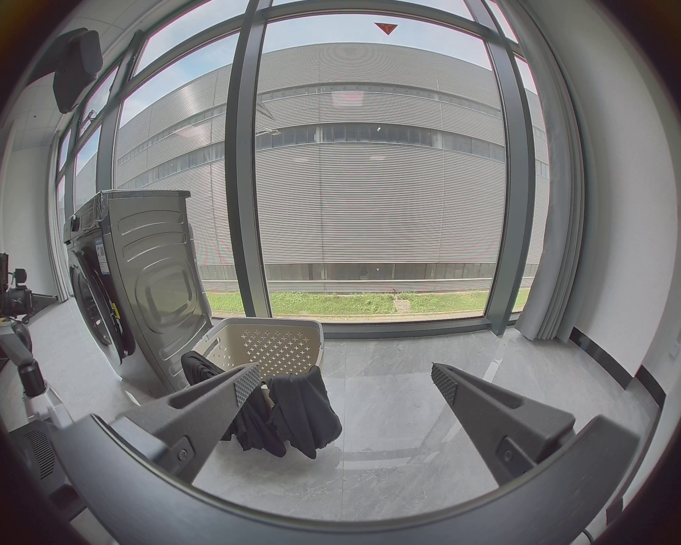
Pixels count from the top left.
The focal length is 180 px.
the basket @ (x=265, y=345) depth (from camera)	624 mm
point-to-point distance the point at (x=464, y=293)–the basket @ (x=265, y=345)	1125 mm
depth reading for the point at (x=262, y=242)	940 mm
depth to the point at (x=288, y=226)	908 mm
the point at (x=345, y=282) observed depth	1004 mm
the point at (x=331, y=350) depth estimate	933 mm
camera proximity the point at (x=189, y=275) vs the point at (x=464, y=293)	The point at (x=189, y=275)
